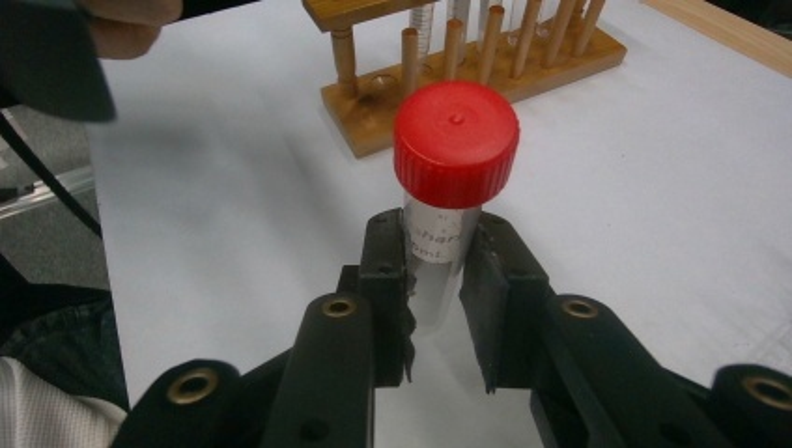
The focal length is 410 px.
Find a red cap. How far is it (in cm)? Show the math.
Position in the image: (458, 126)
Endpoints: (456, 83), (456, 208)
Size in pixels = 208 - 83 = 125 px
Real size ~ 1.9 cm
Depth = focal length * real size / size in pixels = 410 * 1.9 / 125 = 6.2 cm
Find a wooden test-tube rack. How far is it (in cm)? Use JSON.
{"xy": [535, 66], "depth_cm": 30.9}
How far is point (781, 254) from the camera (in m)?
0.229
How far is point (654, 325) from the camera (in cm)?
20.7
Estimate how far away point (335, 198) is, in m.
0.260
